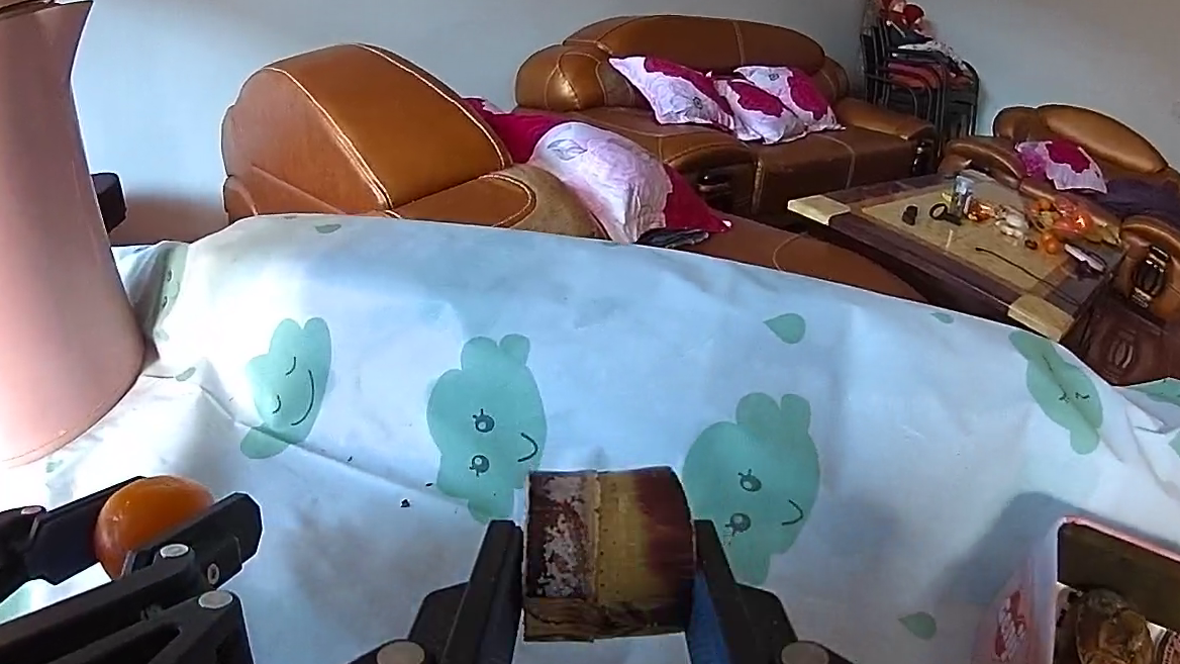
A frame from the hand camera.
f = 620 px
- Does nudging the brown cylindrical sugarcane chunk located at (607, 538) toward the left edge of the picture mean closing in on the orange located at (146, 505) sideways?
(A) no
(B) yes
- (B)
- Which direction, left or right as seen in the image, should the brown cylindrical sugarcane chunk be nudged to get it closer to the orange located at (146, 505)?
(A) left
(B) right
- (A)
